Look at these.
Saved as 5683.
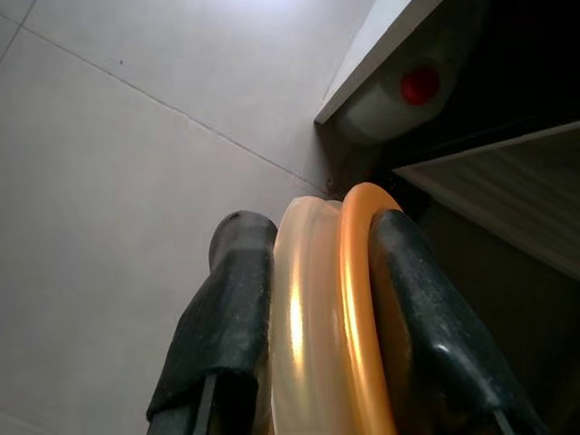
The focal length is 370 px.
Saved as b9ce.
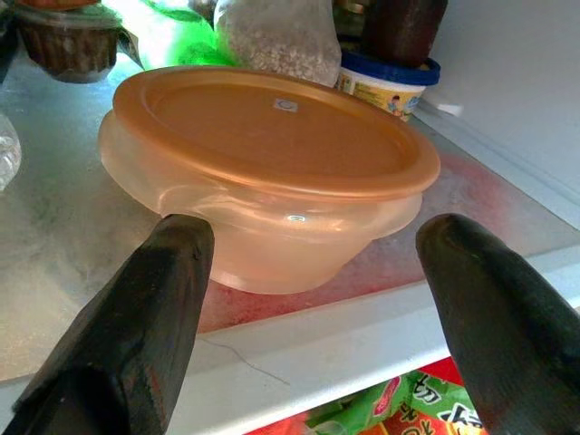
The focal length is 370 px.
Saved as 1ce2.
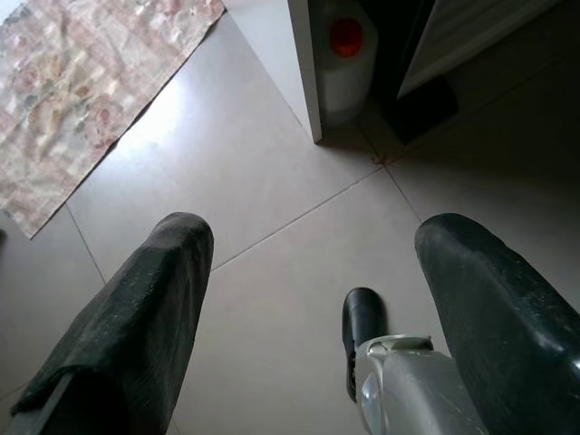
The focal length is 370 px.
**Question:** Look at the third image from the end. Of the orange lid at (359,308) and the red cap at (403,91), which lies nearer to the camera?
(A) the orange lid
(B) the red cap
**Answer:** (A) the orange lid

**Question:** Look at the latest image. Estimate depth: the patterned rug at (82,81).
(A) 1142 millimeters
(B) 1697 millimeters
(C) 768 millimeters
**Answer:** (C) 768 millimeters

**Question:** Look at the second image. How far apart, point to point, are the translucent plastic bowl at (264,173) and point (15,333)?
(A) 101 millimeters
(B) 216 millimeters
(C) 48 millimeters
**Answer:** (A) 101 millimeters

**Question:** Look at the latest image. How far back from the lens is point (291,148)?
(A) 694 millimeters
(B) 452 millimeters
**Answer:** (A) 694 millimeters

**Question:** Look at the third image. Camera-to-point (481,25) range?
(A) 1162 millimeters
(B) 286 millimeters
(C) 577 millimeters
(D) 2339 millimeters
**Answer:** (C) 577 millimeters

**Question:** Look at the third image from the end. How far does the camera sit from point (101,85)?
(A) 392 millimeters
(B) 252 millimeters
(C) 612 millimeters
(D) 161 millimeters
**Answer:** (C) 612 millimeters

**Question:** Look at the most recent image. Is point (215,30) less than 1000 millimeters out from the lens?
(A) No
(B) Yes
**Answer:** (B) Yes

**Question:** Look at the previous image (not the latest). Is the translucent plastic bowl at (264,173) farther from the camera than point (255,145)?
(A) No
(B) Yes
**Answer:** (A) No

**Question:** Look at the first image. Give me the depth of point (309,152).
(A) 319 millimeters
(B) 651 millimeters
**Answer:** (B) 651 millimeters

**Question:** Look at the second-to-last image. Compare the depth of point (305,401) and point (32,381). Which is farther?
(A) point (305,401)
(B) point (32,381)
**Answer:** (A) point (305,401)

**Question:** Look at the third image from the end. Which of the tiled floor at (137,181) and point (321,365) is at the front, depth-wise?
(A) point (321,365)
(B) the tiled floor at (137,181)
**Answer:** (A) point (321,365)

